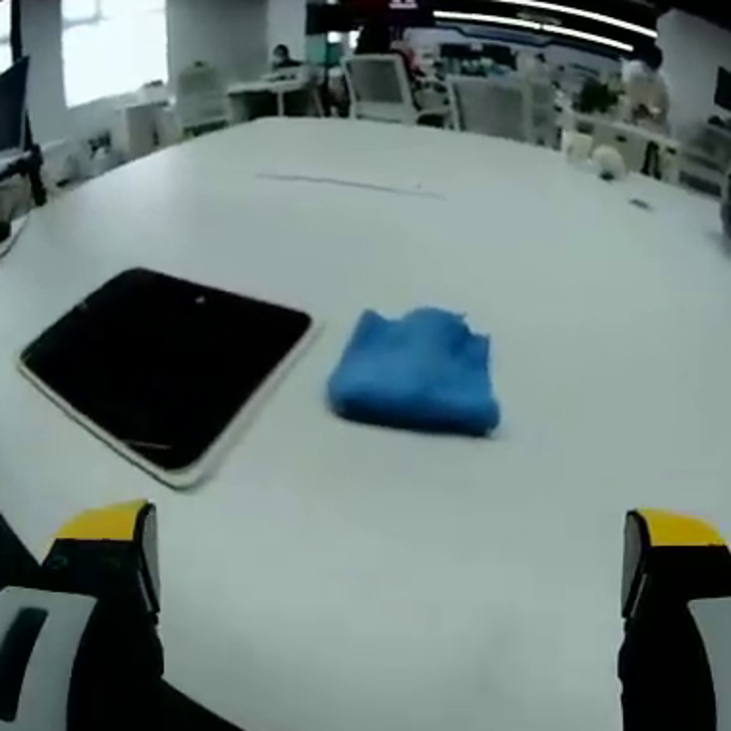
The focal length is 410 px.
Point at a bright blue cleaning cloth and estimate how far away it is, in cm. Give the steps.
Pixel: (415, 371)
Edge pixels: (340, 361), (488, 374)
Apparent span = sqrt((488 - 340)**2 + (374 - 361)**2) = 149 px
Physical span ~ 9.3 cm
Depth = focal length * physical span / apparent span = 410 * 9.3 / 149 = 25.6 cm
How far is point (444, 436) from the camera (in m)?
0.222
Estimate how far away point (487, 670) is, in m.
0.120
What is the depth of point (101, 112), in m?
3.588
